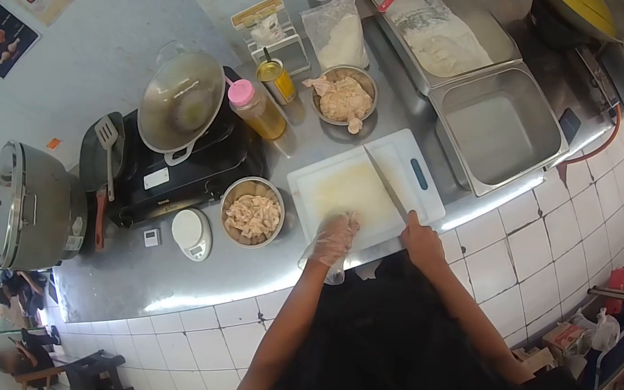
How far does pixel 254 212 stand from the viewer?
71.1 cm

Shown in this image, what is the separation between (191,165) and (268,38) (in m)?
0.393

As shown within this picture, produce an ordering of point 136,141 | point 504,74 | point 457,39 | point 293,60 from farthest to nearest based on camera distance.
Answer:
point 293,60 > point 136,141 > point 457,39 > point 504,74

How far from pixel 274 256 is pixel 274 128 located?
339 mm

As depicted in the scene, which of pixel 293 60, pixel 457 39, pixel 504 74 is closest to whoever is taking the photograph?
pixel 504 74

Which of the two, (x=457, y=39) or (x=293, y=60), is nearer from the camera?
(x=457, y=39)

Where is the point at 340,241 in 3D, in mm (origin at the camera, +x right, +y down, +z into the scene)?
(58, 95, 573)

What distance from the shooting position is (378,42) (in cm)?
85.6

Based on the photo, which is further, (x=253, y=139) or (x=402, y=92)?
(x=402, y=92)

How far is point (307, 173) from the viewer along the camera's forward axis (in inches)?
28.47

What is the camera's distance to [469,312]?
16.38 inches

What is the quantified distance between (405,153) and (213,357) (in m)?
1.726

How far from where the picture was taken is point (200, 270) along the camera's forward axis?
76.1 cm

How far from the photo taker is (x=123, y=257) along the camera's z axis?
0.815 metres

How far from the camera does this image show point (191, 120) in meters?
0.672

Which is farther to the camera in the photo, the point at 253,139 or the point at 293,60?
the point at 293,60

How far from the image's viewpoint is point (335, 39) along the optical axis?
0.664 m

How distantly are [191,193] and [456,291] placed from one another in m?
0.687

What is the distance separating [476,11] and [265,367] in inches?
44.13

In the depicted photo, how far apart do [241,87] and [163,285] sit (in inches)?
25.53

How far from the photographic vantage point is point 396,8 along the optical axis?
756mm

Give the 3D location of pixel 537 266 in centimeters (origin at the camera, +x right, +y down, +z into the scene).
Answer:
(130.2, 44.3, 122.1)

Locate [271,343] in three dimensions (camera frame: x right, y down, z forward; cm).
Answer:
(-6.7, 25.3, 43.1)
